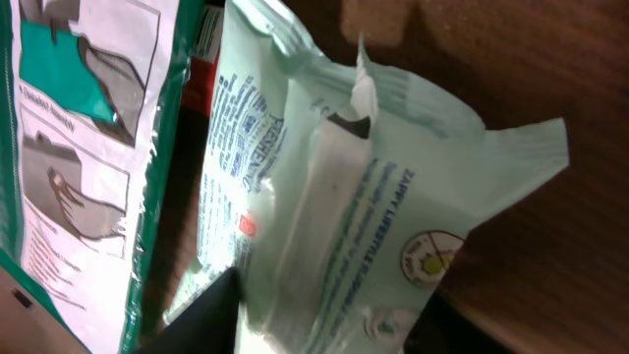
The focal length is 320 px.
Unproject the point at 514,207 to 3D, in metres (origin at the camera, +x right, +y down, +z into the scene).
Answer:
(0.051, 0.008, 0.080)

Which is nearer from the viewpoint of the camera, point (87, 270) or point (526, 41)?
point (526, 41)

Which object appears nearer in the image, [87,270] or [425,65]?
[425,65]

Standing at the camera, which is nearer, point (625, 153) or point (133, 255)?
point (625, 153)

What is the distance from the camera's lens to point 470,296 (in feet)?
0.29

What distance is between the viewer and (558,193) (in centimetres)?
7.5

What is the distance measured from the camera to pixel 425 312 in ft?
0.22

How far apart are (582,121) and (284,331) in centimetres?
8.5

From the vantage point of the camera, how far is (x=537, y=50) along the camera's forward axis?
70 millimetres

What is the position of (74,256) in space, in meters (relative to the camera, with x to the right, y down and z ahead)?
(-0.091, 0.031, 0.121)

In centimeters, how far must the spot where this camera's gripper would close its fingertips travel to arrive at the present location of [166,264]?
7.4

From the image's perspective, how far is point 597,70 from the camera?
0.07 metres

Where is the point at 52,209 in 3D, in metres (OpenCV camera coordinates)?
(-0.097, 0.013, 0.118)

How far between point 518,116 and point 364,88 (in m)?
0.04

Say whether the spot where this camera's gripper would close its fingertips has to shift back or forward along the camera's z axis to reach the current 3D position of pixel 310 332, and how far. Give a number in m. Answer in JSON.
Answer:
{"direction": "back", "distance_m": 0.018}

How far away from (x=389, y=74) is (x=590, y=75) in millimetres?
43

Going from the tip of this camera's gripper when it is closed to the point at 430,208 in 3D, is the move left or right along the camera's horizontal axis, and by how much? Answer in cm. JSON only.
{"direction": "right", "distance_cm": 2.3}

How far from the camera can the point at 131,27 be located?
0.08m

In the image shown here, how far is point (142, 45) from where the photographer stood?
8.1 cm

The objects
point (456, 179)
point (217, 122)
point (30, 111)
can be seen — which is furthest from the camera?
point (30, 111)

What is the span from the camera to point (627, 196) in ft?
0.23

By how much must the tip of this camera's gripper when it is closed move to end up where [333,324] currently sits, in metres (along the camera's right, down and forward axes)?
(0.005, 0.000, -0.020)

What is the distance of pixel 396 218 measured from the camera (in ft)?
0.21

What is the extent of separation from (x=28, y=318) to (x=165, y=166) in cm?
18.8

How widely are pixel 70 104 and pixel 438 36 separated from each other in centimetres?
10.7

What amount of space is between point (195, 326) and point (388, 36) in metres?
0.08

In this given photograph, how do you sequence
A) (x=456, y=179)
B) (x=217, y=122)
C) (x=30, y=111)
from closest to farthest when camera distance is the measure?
(x=456, y=179) → (x=217, y=122) → (x=30, y=111)
